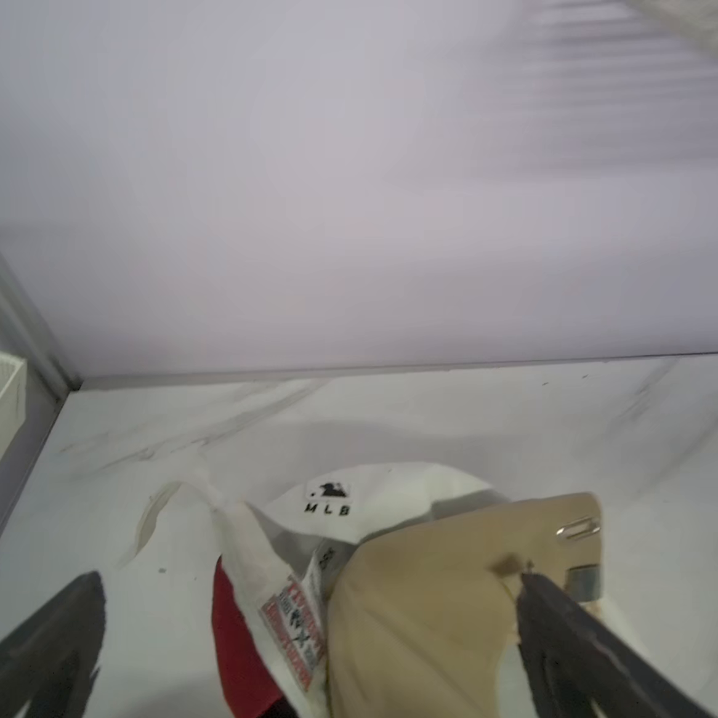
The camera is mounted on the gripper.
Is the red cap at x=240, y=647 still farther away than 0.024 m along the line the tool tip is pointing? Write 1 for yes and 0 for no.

1

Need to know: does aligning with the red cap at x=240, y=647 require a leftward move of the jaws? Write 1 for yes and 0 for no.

1

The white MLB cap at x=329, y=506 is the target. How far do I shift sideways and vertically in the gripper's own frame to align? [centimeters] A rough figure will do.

Right by 1 cm, down by 9 cm.

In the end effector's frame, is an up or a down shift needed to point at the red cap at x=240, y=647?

Down.

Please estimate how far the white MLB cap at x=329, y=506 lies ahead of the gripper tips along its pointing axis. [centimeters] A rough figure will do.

12 cm.

